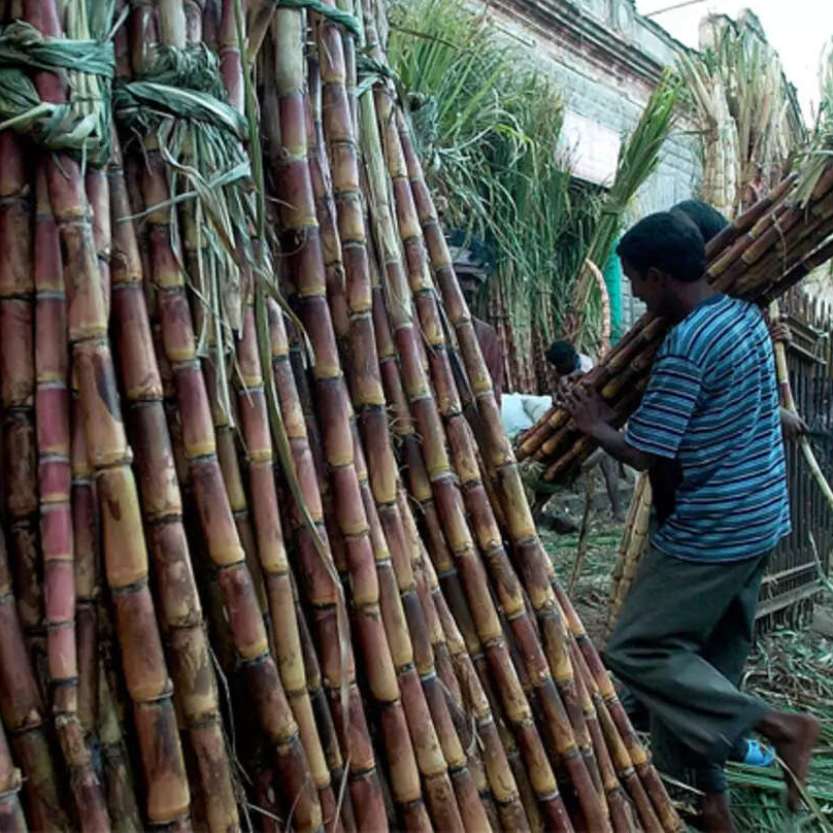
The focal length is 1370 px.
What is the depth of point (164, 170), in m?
2.436
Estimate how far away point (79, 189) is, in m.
2.314
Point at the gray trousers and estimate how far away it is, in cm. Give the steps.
Position in the image: (689, 659)
Edge pixels: (681, 560), (696, 788)
Size in pixels = √((696 - 681)² + (788 - 560)²) = 228 px
Actual size ≈ 62.8 cm
Depth = focal length × actual size / size in pixels = 1370 × 62.8 / 228 = 377.4 cm
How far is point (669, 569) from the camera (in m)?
3.801
